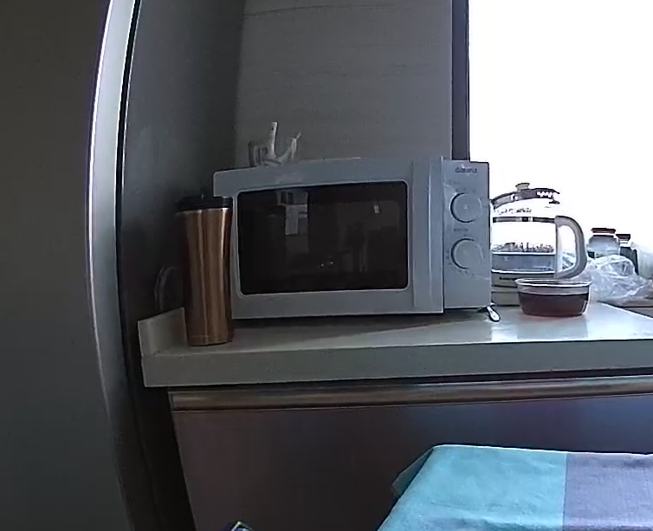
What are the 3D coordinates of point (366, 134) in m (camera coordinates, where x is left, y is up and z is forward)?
(-0.081, 0.301, 1.205)

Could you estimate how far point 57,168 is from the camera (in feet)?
1.950

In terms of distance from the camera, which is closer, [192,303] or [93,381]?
[93,381]

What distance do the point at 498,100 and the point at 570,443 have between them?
97.5 cm

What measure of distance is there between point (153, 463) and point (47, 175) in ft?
1.321

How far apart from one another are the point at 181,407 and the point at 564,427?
0.509 meters

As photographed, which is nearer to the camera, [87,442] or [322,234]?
[87,442]

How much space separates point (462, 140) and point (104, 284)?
0.965m

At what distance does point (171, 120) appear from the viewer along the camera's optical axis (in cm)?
83.6

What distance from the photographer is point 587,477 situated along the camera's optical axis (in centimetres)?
39.1

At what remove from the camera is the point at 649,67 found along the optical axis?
1.242 metres

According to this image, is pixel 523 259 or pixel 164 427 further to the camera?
pixel 523 259

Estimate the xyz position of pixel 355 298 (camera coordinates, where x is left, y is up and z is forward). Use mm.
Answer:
(-46, -52, 839)

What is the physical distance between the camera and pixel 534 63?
1291 mm

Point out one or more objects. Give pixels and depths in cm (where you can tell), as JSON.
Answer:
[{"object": "crumpled clear bag", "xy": [615, 283]}, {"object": "microwave", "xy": [351, 240], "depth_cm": 84.1}, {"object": "counter", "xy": [559, 339], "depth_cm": 62.0}]

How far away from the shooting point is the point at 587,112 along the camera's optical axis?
1.275m

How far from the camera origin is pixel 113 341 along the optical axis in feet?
2.088

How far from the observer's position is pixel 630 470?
391mm
